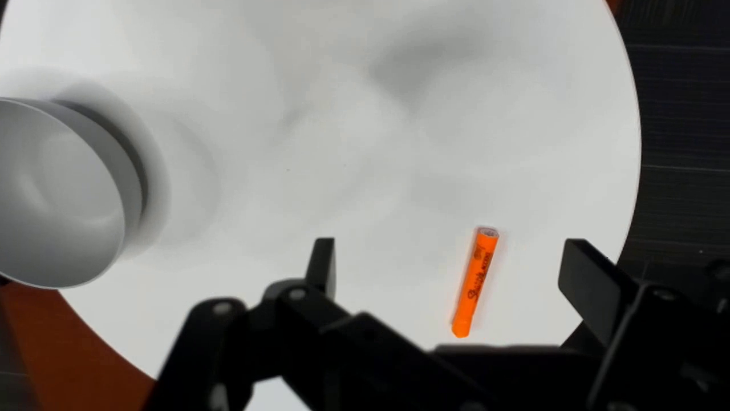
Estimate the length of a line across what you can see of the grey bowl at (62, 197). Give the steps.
Physical span ≈ 15.7 cm
Opposite edges: (71, 109), (71, 287)
Apparent span = 287 − 109 = 178 px
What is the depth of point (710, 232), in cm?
112.2
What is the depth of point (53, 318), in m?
1.291
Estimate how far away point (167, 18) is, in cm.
34.3
